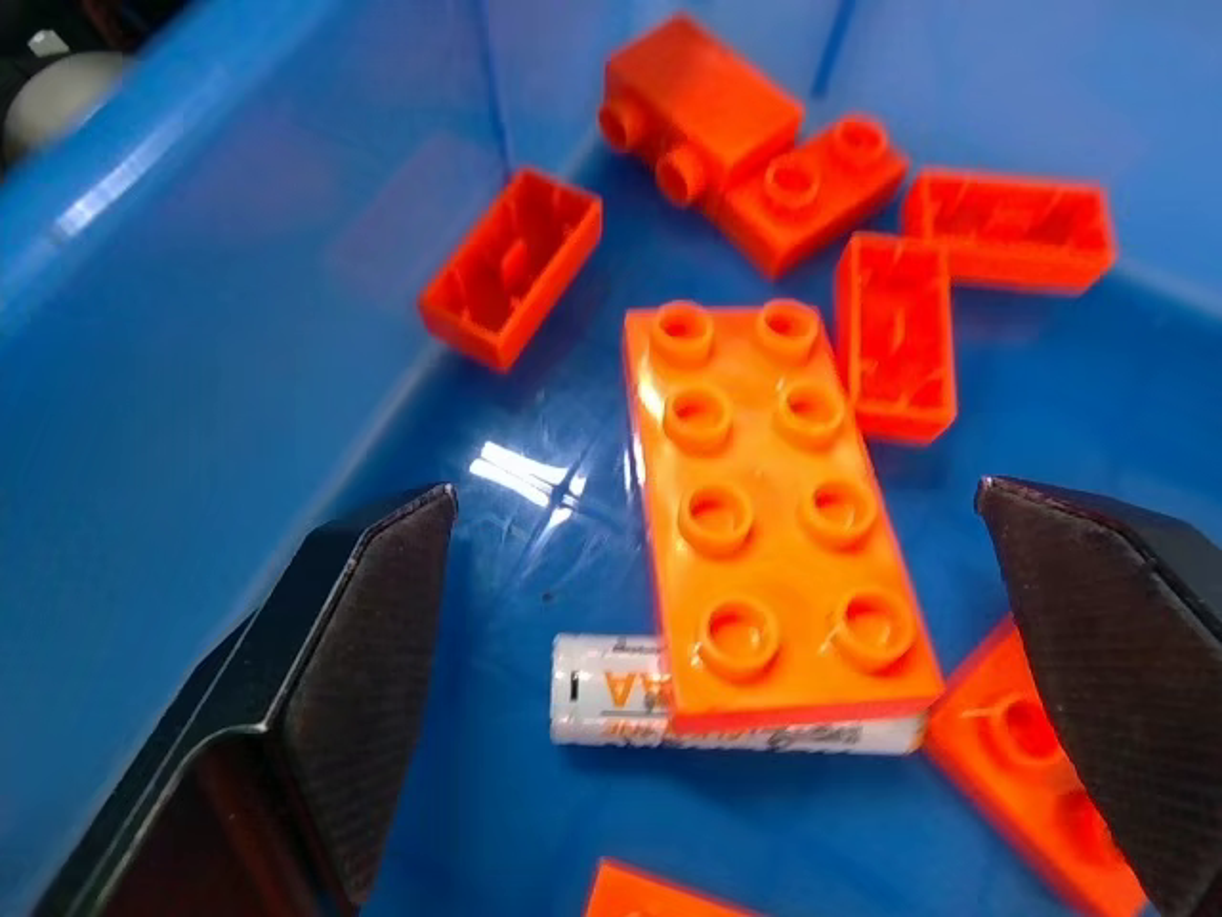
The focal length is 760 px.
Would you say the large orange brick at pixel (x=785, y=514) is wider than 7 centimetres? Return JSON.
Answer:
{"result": false}
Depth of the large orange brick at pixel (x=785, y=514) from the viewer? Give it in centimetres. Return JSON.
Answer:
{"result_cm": 10.3}
